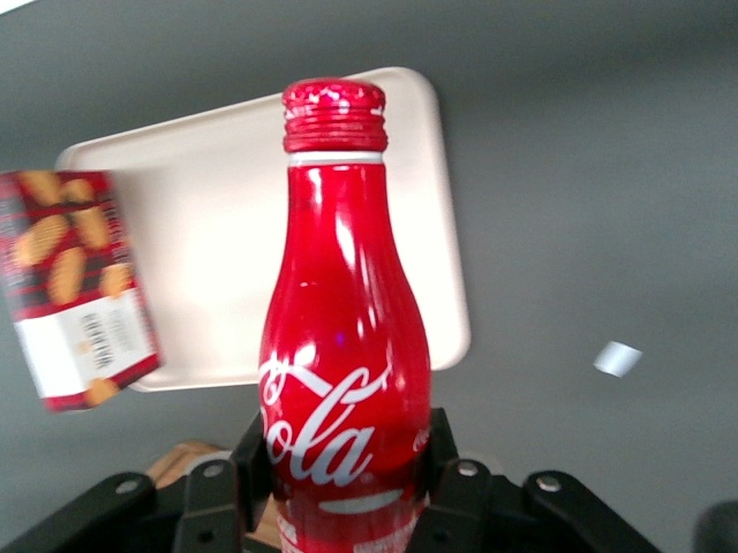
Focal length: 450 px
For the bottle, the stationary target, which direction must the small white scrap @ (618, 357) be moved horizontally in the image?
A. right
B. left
B.

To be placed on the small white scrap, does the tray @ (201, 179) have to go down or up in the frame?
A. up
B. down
B.

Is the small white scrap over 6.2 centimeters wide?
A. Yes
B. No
B.

